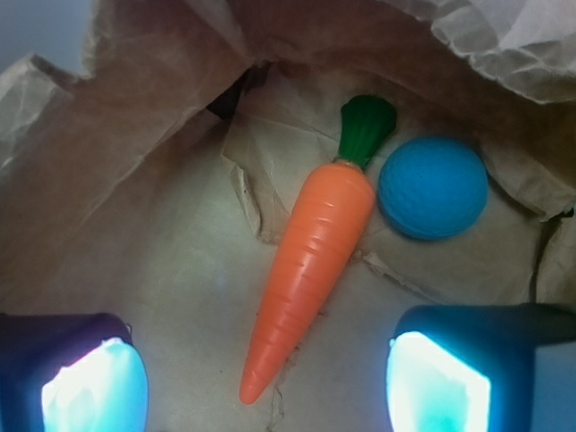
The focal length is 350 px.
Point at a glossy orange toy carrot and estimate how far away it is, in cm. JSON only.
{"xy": [335, 201], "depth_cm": 13.1}
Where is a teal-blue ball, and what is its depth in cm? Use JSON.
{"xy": [432, 180], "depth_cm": 12.6}
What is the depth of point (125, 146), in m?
0.097
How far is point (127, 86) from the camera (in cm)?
8.2
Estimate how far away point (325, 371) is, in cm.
14.1
